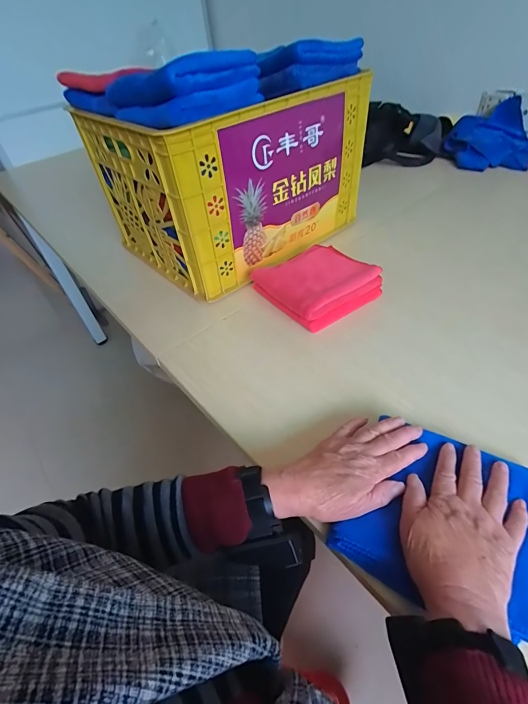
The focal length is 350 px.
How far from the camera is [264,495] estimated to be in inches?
13.22

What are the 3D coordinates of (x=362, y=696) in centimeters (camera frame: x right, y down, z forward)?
(24.2, 84.6, 85.8)

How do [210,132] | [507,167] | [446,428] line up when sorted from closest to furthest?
[446,428] → [210,132] → [507,167]

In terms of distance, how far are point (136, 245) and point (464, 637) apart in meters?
0.885

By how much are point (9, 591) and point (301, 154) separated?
71.8cm

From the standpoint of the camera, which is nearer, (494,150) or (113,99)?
(113,99)

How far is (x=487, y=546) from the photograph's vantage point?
0.978 ft

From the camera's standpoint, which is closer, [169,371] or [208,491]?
[208,491]

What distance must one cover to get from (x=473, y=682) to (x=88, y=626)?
22.9cm

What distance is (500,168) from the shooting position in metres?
1.079

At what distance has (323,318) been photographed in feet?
1.923

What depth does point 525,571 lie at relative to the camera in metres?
0.308

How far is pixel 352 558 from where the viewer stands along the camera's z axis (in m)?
0.328

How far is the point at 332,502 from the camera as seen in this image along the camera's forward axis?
0.335 meters

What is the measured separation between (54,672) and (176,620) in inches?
2.56

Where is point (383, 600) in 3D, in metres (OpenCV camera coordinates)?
(0.106, 0.221, 0.310)

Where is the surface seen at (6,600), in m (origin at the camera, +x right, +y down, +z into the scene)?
(-0.115, 0.111, 0.156)

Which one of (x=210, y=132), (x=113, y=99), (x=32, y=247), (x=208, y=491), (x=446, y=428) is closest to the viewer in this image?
(x=208, y=491)

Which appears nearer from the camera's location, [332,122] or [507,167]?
[332,122]

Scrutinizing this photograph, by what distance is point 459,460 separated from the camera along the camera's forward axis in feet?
1.248

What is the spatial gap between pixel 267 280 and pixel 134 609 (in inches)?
21.41

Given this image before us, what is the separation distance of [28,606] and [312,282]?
0.539 meters
